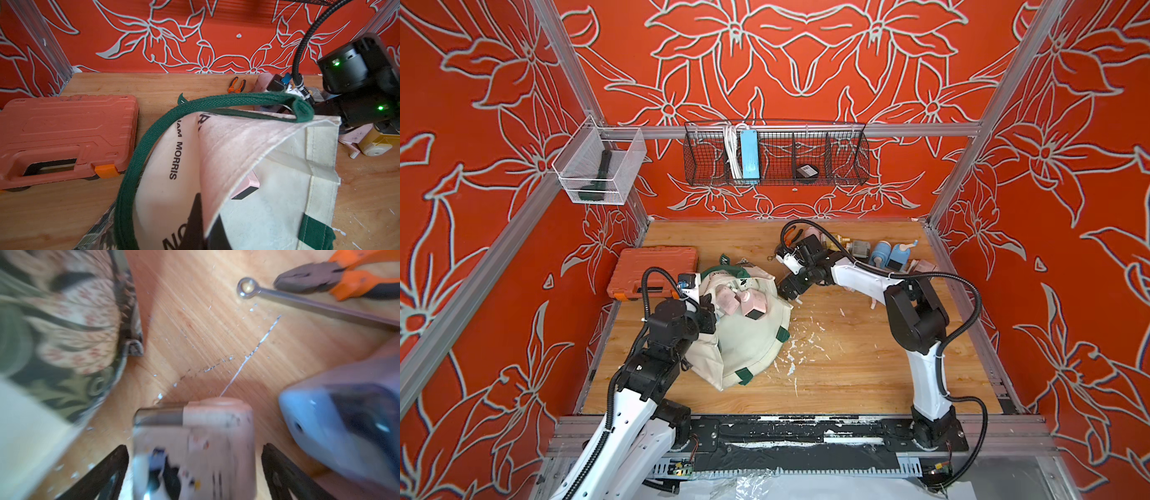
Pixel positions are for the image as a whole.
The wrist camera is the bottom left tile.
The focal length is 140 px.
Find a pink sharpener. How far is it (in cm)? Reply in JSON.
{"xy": [216, 423], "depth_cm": 9.0}
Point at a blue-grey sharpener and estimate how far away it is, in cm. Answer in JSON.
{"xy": [335, 434], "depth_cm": 8.6}
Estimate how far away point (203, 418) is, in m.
0.091
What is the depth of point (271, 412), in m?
0.135
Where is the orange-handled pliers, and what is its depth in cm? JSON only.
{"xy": [357, 282], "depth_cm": 12.8}
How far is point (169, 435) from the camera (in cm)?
9.0
